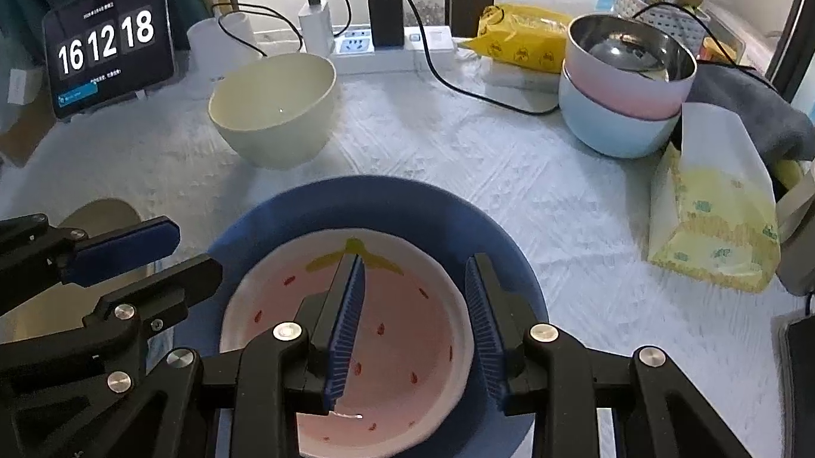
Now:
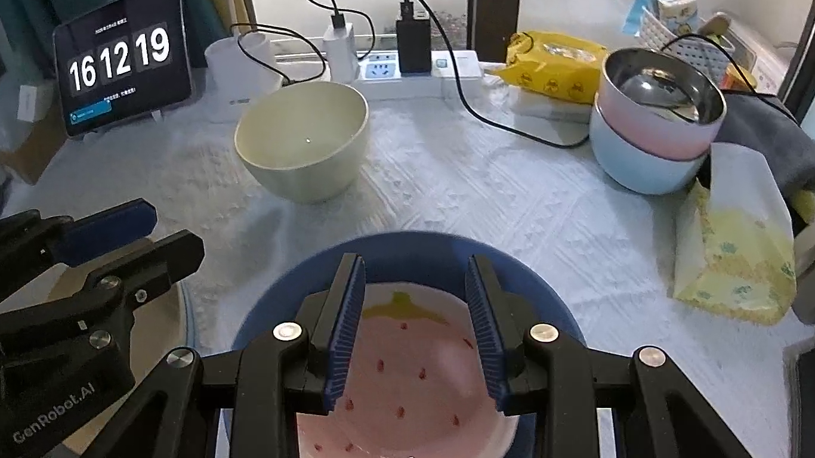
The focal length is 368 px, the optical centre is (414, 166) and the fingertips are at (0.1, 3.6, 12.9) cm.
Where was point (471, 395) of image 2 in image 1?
[429, 349]
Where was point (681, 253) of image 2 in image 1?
[655, 216]
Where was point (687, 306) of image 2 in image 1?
[663, 270]
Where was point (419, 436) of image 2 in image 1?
[375, 393]
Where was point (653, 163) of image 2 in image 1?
[622, 123]
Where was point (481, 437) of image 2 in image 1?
[434, 392]
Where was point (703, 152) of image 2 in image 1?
[674, 113]
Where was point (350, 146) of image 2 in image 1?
[317, 109]
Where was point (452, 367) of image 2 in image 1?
[409, 320]
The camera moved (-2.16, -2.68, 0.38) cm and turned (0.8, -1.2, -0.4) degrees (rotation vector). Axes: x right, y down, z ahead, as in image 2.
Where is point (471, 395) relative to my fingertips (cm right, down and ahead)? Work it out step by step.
Match in image 1: (429, 349)
Lens distortion: too large to triangulate
Depth ≈ 17.9 cm
Right of the camera ≈ 3.3 cm
Down from the camera ≈ 13.1 cm
Offset = (right, down, depth) - fingertips = (3.3, 13.1, 17.9) - (0.1, 3.6, 12.9) = (3.2, 9.5, 5.0) cm
Between the fingers? no
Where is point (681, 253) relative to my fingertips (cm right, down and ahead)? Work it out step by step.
Match in image 1: (655, 216)
Lens distortion: too large to triangulate
Depth ≈ 23.3 cm
Right of the camera ≈ 21.5 cm
Down from the camera ≈ 7.1 cm
Offset = (right, down, depth) - fingertips = (21.5, 7.1, 23.3) - (0.1, 3.6, 12.9) = (21.4, 3.5, 10.4) cm
Between the fingers? no
